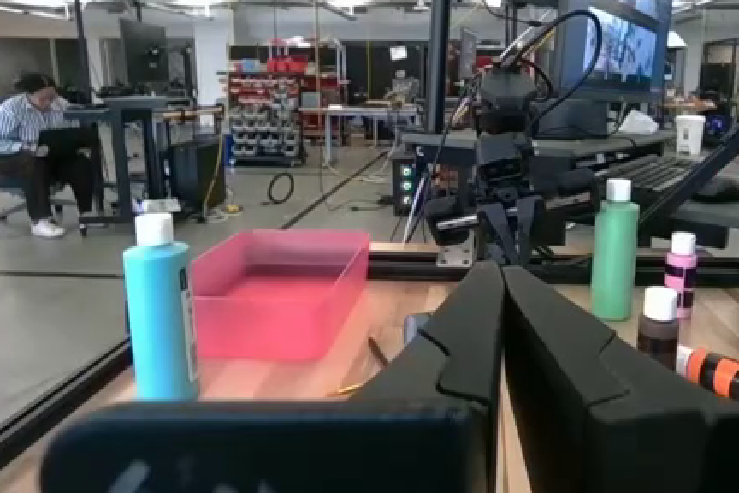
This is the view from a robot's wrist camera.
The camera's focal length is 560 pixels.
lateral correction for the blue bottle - Left.
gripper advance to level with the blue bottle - 26 centimetres.
